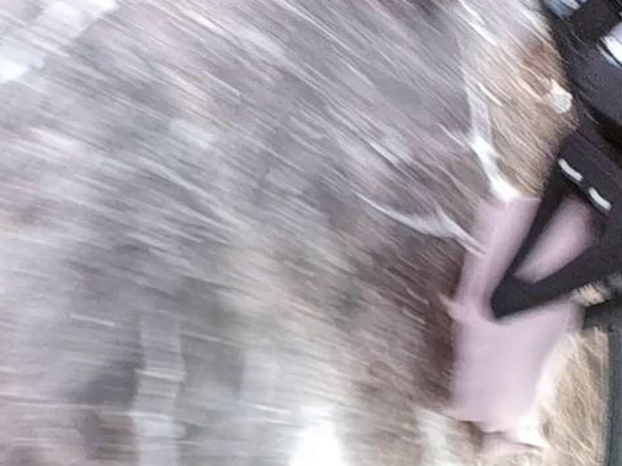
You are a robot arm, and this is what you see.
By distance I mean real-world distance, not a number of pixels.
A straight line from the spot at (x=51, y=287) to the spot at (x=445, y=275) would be 157 mm long.
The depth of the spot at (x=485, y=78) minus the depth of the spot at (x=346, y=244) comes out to 109 mm.
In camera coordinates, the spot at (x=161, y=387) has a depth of 127 mm.
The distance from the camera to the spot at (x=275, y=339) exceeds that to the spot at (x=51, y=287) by 25 mm.
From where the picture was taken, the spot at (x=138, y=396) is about 123 mm away.
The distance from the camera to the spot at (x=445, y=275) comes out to 195 mm.
